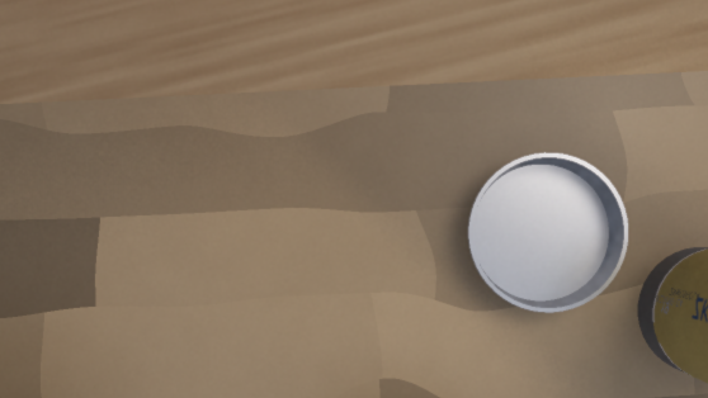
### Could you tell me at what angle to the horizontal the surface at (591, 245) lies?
0 degrees

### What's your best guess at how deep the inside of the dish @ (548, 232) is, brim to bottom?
1.2 cm

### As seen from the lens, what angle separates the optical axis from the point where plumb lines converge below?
3 degrees

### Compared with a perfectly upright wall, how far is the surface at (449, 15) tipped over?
90 degrees

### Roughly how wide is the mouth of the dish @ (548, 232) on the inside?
5.3 cm

